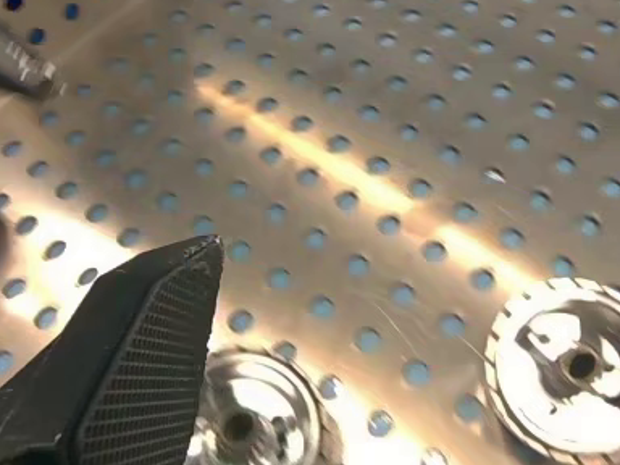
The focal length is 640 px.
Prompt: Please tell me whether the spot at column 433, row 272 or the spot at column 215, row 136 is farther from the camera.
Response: spot at column 215, row 136

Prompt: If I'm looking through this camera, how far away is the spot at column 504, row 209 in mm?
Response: 205

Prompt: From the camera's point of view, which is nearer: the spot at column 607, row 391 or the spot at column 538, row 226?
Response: spot at column 607, row 391

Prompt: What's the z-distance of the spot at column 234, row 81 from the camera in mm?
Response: 243

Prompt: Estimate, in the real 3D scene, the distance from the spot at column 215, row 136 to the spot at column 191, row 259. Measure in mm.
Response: 143

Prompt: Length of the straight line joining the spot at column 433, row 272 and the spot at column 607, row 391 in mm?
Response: 64

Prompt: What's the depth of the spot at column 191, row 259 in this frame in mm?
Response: 94

